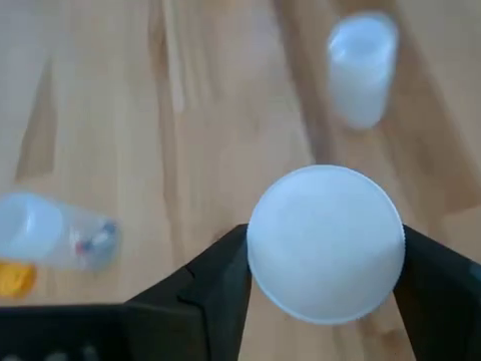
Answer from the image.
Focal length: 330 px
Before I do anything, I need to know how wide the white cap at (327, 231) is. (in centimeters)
Approx. 4 cm

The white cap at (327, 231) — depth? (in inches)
Approx. 4 in

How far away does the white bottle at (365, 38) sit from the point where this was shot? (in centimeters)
Approx. 15 cm

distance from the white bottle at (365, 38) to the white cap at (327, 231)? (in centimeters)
Approx. 10 cm

